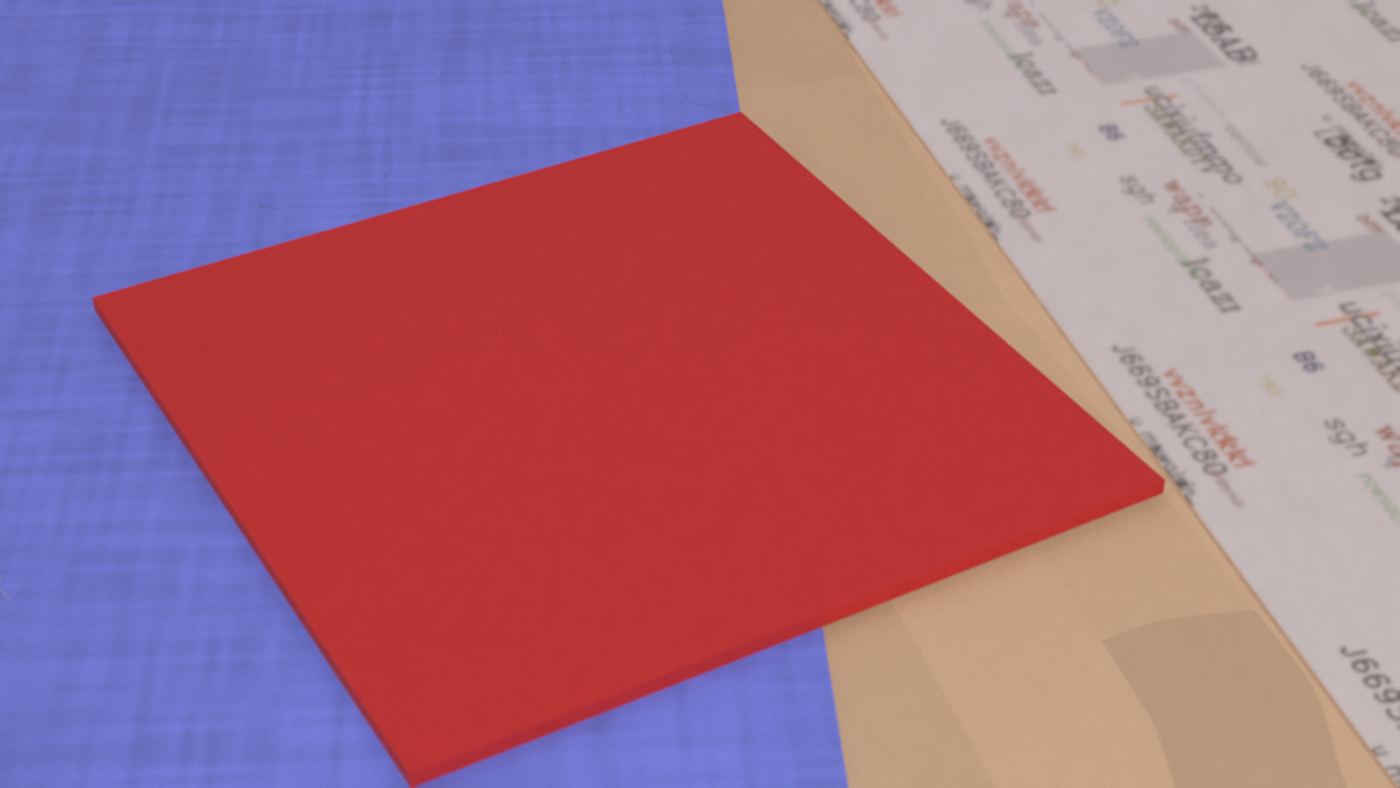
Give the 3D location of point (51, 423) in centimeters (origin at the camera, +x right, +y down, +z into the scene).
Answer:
(-8.3, 0.4, 31.4)

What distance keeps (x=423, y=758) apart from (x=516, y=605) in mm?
26

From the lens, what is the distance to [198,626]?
28.4cm

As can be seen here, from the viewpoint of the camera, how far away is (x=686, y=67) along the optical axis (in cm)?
39.0

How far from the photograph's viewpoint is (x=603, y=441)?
309 millimetres

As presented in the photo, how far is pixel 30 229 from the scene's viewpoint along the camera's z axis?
13.78 inches

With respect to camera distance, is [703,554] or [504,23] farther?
[504,23]

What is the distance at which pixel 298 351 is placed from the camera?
0.324 m

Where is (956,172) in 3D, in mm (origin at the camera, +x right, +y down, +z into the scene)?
(182, -157, 1736)

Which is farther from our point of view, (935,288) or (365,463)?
(935,288)

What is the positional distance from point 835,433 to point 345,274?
0.075 meters

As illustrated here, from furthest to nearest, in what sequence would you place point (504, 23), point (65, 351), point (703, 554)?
point (504, 23) > point (65, 351) > point (703, 554)

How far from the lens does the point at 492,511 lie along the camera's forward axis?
298 mm

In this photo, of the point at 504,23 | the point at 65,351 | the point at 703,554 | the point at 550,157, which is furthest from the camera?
the point at 504,23

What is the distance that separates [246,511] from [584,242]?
71 mm

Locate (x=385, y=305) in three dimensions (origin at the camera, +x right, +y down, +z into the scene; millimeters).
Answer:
(-43, -12, 332)

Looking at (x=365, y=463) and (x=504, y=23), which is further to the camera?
(x=504, y=23)

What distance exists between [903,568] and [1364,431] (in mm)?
1270

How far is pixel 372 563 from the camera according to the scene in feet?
0.950

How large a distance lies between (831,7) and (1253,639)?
5.511 feet

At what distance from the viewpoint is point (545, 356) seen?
1.061 feet

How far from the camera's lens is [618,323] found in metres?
0.330

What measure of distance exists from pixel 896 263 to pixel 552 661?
0.303 ft
